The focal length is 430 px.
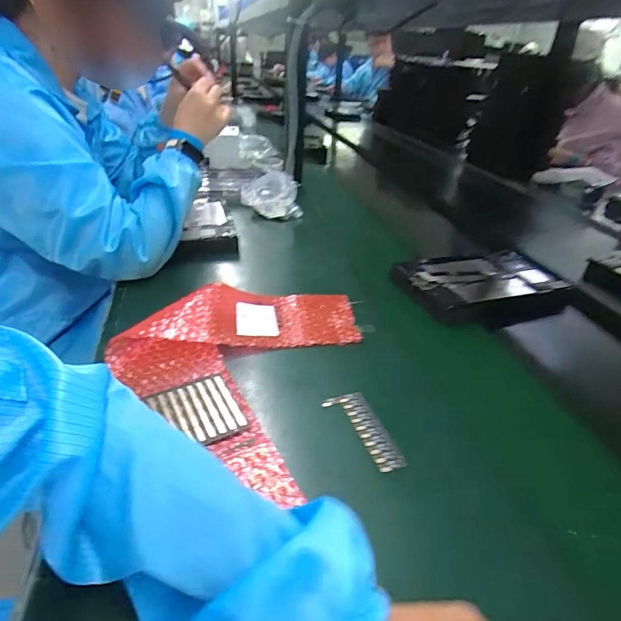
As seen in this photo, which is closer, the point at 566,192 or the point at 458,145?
the point at 566,192

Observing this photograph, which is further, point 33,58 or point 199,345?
point 33,58

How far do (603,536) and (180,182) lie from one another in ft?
2.233

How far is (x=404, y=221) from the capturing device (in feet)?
5.639

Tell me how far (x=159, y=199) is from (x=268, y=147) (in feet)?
2.640

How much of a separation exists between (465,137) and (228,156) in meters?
1.064

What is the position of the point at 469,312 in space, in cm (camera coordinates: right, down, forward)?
(21.7, 0.3, 58.8)

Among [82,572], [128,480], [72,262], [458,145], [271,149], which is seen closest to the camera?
[128,480]

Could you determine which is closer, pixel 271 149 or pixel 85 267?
pixel 85 267

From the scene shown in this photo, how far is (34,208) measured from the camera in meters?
0.582

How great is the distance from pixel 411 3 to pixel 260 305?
25.21 inches

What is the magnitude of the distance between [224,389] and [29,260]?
0.474m

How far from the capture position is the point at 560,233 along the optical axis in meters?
1.009

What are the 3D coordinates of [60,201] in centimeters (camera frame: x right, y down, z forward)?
(-33.6, -14.6, 57.9)

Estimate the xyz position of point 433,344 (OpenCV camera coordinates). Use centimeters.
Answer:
(15.8, 4.4, 55.4)

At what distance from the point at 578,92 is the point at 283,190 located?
112.7cm

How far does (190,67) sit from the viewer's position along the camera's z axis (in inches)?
29.13

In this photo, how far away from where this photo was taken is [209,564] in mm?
221

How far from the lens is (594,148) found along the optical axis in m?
1.515

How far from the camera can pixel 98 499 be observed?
9.68 inches

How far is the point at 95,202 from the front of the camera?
1.918 feet

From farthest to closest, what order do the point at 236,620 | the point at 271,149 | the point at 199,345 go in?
the point at 271,149, the point at 199,345, the point at 236,620

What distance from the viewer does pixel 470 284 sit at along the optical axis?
65.8cm
